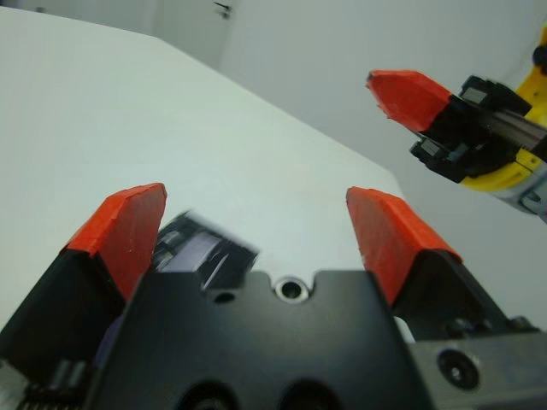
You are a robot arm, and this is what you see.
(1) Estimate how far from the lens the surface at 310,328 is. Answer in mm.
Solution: around 50 millimetres
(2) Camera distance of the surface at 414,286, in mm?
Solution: around 80 millimetres
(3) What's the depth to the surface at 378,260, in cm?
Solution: around 9.7 centimetres
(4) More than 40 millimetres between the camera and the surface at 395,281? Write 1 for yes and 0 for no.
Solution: 1
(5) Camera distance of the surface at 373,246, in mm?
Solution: around 100 millimetres
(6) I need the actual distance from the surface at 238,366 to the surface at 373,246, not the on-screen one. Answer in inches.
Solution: around 3.0 inches
